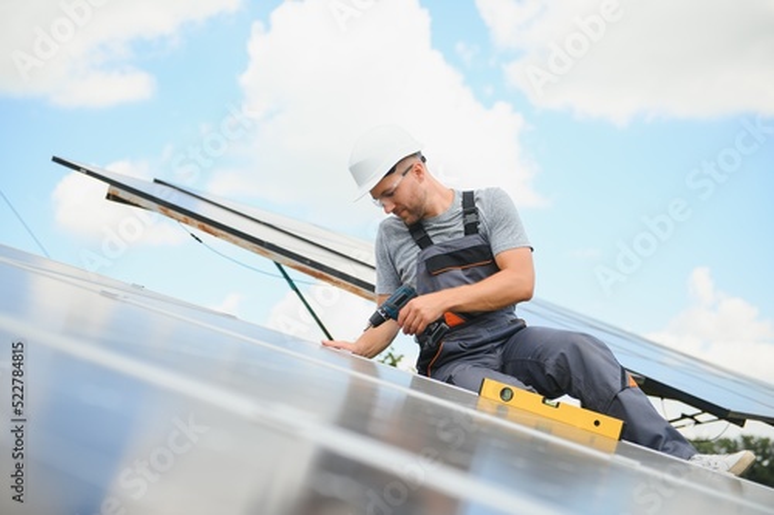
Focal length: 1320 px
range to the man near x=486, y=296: 3.9 m
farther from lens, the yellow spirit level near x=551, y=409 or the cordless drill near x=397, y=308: The cordless drill
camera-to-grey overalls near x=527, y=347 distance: 3.9 m
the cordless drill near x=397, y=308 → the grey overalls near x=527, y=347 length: 0.5 m
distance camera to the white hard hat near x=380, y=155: 4.2 m
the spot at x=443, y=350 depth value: 4.0 m
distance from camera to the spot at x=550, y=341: 3.8 m
